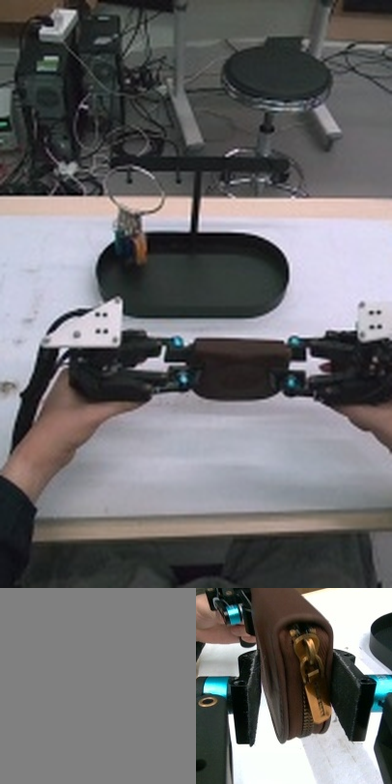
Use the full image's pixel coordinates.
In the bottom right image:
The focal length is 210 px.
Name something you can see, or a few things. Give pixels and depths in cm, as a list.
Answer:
- wallet [281, 644]: 8.9 cm

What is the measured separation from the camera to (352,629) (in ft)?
1.36

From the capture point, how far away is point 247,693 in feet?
0.24

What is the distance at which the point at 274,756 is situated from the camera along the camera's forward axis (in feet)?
0.73

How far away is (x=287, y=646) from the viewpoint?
8.9cm

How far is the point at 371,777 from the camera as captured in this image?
0.20m

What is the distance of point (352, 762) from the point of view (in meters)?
0.21

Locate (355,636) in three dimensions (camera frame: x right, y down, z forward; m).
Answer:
(0.112, -0.090, 0.387)

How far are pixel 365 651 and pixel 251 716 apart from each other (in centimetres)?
30.6

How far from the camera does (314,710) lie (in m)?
0.10

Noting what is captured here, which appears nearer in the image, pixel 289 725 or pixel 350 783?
pixel 289 725

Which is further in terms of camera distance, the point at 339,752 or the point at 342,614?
the point at 342,614

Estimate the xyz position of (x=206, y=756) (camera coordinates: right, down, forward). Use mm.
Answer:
(-21, 17, 49)

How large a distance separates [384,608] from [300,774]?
41.1 cm

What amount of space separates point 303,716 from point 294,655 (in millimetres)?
30

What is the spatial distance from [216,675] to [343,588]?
0.46 m

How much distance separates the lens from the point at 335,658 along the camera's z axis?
0.10 m

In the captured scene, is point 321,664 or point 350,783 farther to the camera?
point 350,783
